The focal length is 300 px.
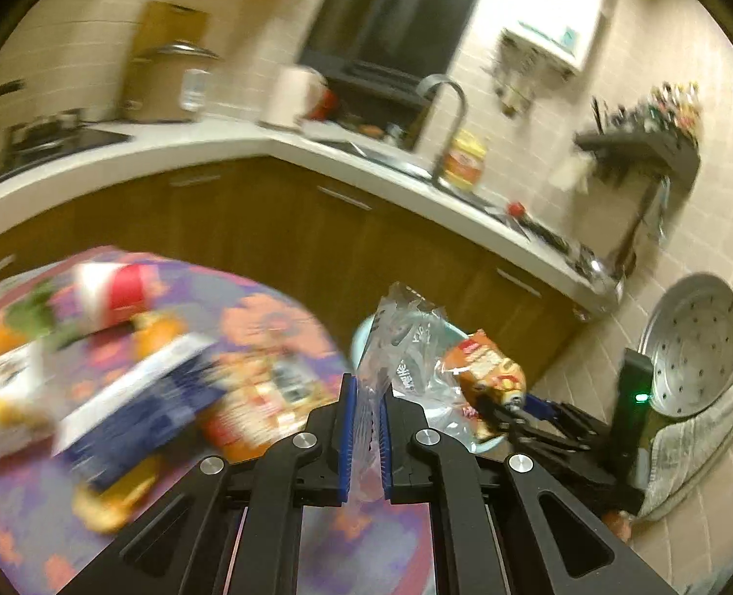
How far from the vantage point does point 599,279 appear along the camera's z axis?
0.632 meters

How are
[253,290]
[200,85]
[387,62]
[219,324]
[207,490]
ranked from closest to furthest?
[207,490], [219,324], [253,290], [200,85], [387,62]

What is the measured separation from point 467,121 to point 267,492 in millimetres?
1303

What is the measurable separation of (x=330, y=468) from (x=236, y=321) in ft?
0.846

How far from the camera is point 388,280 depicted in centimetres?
81.2

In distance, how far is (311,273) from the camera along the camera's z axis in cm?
86.8

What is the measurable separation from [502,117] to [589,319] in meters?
0.869

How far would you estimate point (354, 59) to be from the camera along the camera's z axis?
3.445 ft

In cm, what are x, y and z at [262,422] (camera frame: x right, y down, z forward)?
(-7.4, 8.9, 19.2)

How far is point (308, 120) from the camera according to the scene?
3.743 feet

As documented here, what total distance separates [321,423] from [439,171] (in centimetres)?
106.4

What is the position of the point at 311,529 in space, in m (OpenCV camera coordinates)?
(-0.038, 0.160, 0.160)

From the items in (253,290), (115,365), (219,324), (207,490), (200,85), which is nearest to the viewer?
(207,490)

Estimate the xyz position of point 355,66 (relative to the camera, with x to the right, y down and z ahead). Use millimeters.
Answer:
(-52, -1051, 1066)

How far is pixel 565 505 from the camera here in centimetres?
4.4

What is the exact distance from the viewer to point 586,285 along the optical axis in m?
0.632

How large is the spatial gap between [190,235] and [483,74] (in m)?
1.208

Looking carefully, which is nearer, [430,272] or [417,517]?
[417,517]

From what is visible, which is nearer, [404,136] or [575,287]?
[575,287]

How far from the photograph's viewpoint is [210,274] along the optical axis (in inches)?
12.98

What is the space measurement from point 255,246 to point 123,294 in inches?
27.88

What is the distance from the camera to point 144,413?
0.127 m

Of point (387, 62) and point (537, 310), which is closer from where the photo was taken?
point (537, 310)
